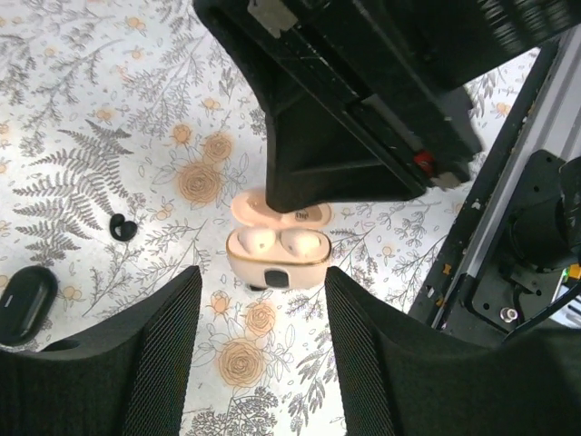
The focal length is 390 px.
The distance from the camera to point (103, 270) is 343 millimetres.
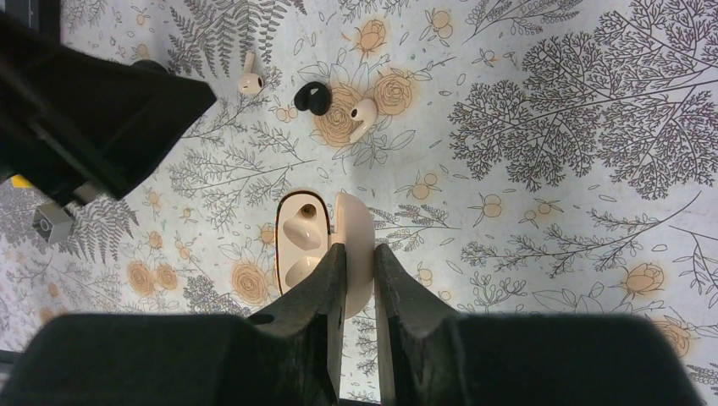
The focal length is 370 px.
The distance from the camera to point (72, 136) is 151 millimetres.
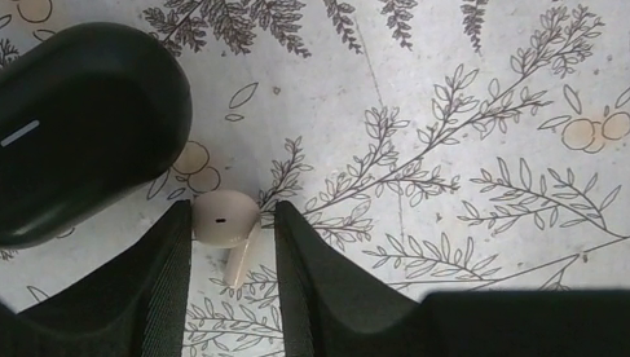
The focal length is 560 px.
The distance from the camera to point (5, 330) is 35 millimetres.
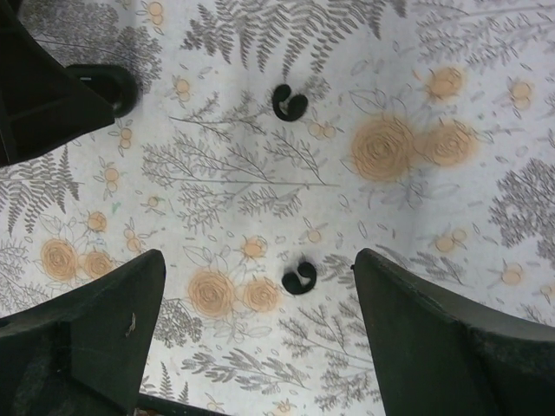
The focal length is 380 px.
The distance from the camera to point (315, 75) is 261 millimetres.
